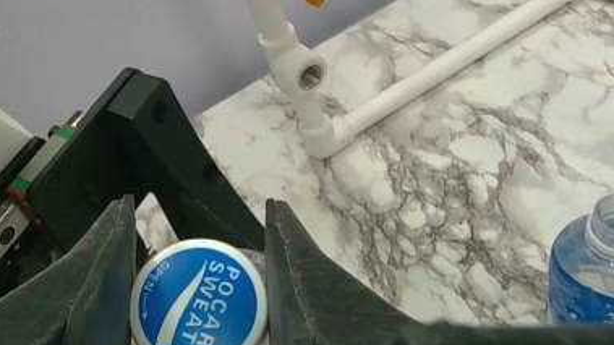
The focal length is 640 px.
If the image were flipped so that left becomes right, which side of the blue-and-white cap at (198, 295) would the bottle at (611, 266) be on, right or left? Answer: Left
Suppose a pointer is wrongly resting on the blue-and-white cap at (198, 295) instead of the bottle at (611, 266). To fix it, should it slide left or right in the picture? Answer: Right
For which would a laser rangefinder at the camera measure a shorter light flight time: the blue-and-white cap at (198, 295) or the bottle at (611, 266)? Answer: The blue-and-white cap
